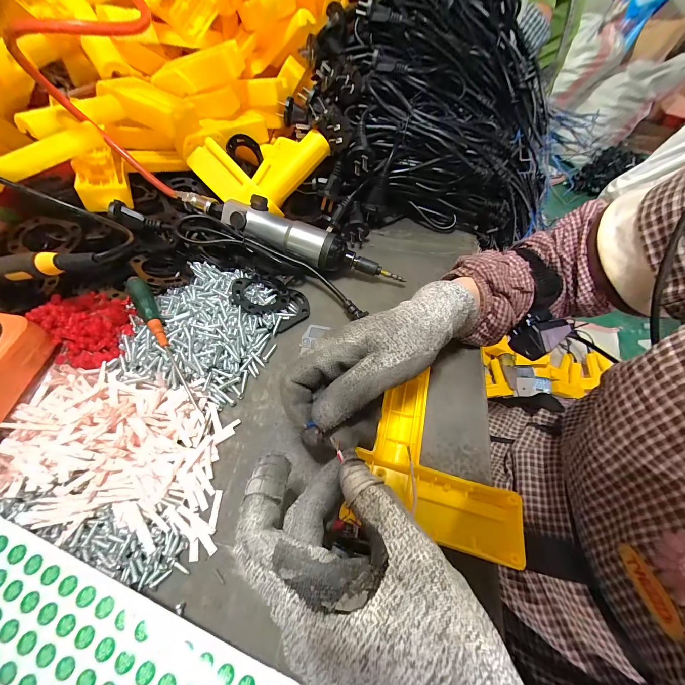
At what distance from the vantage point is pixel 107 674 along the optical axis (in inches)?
6.15

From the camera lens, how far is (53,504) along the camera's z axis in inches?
7.69

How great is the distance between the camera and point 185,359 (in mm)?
256

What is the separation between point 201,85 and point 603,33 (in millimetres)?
2292

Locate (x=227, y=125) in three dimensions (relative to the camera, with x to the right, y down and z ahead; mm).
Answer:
(-143, -269, 367)

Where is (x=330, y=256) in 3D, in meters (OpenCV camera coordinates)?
(-0.014, -0.096, 0.328)

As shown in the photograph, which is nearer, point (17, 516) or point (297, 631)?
point (297, 631)

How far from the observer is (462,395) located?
27.2 cm

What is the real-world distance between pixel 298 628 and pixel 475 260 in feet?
0.877

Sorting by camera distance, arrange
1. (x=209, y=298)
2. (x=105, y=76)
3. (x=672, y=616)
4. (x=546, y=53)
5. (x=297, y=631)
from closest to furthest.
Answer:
(x=297, y=631) → (x=672, y=616) → (x=209, y=298) → (x=105, y=76) → (x=546, y=53)

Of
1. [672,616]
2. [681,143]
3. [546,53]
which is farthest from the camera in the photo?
[681,143]

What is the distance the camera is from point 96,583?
0.176 m

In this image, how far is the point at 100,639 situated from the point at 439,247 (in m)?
0.450

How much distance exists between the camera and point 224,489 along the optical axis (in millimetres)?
223

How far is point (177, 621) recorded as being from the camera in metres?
0.173

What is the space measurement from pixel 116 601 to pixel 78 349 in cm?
18.6

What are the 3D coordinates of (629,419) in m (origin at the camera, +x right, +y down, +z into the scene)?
(0.202, 0.054, 0.209)

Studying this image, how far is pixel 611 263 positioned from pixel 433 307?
0.175m

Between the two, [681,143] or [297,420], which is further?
[681,143]

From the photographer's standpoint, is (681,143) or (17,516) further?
(681,143)

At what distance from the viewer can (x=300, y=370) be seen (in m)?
0.193

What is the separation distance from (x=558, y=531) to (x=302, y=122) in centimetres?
55.5

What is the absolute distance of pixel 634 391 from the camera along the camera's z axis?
0.688ft
